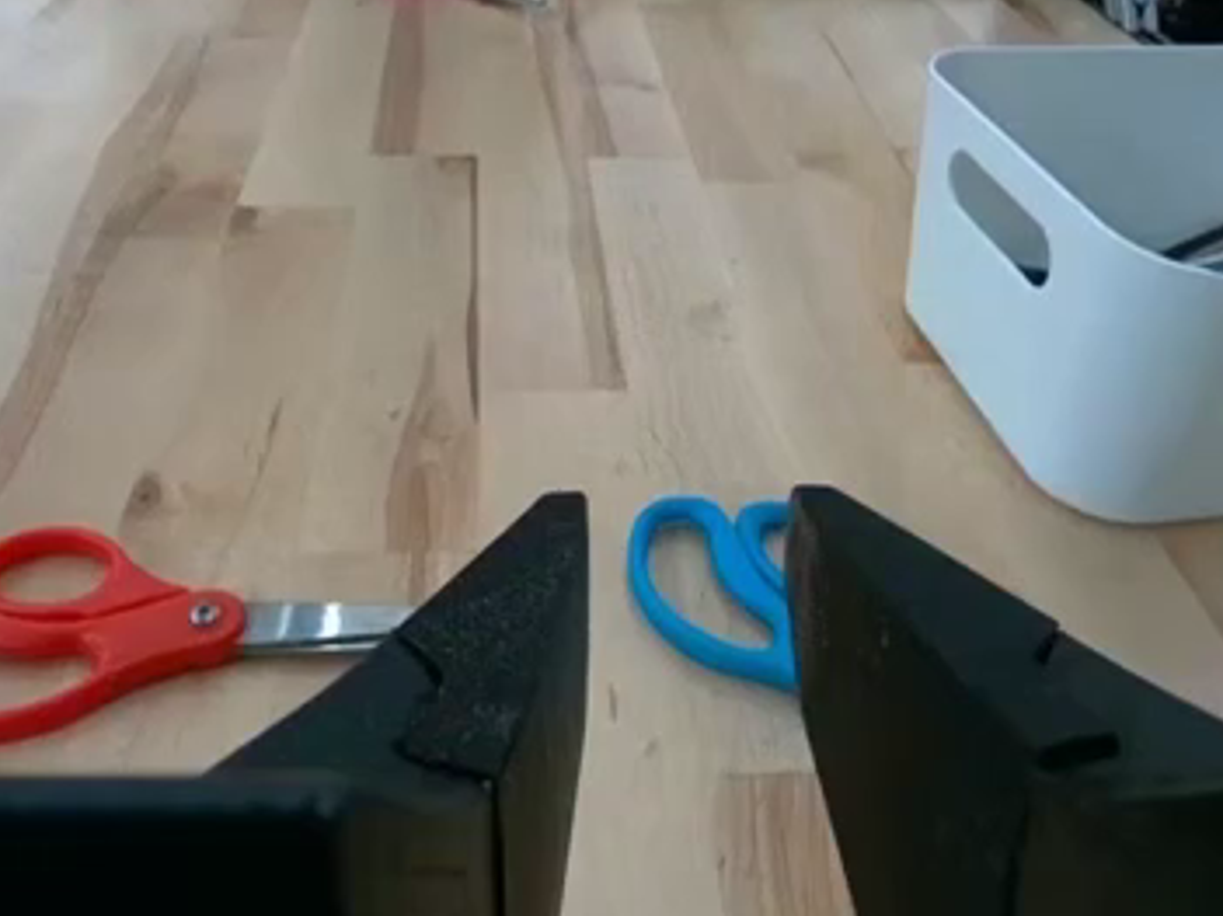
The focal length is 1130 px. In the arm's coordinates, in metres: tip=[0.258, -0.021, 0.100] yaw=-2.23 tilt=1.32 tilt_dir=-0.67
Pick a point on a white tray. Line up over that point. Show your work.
White tray: pixel (1137, 363)
Where the gripper would land: below the image
Offset right in the image ≈ 0.123 m
Offset up in the image ≈ 0.136 m
Image right, in the arm's axes = (cos(yaw), sin(yaw)) = (cos(-2.23), sin(-2.23)) = (-0.612, -0.790)
Image up, in the arm's axes = (-sin(yaw), cos(yaw)) = (0.790, -0.612)
Move = offset right * image right + offset up * image up = 0.123 * (-0.612, -0.790) + 0.136 * (0.790, -0.612) = (0.032, -0.180) m
Target = tip + move = (0.258, -0.021) + (0.032, -0.180) = (0.290, -0.201) m
Distance to move = sqrt(0.032^2 + (-0.180)^2) = 0.183 m
Lined up before the move (within 0.02 m)? 0.183 >= 0.02, so no
